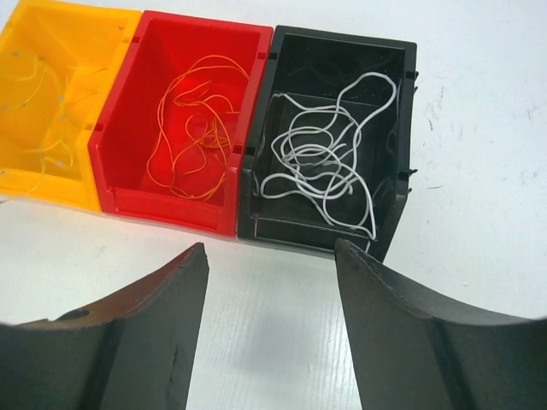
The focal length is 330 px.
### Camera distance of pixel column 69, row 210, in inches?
12.6 inches

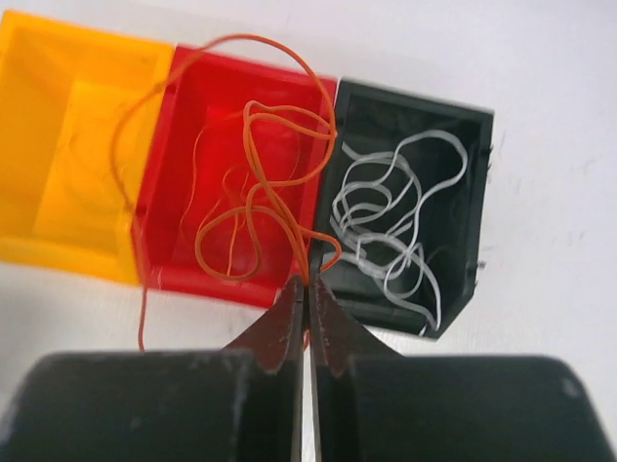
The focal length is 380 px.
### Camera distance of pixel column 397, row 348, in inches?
13.2 inches

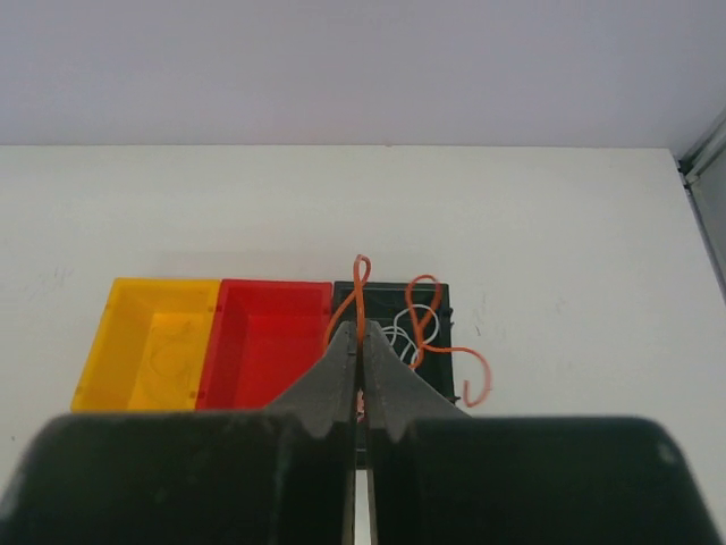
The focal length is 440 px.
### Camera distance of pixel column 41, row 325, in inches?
21.4 inches

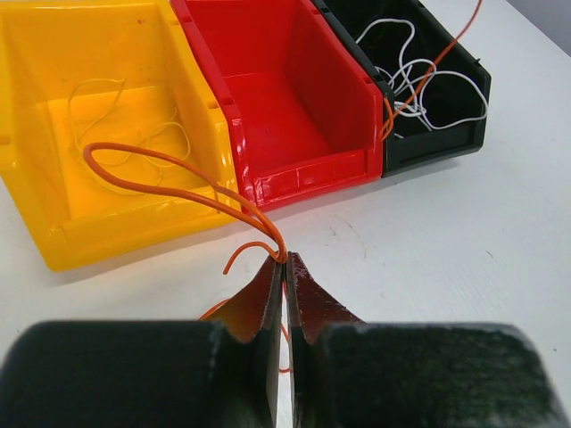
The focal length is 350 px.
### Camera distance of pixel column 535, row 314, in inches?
11.0 inches

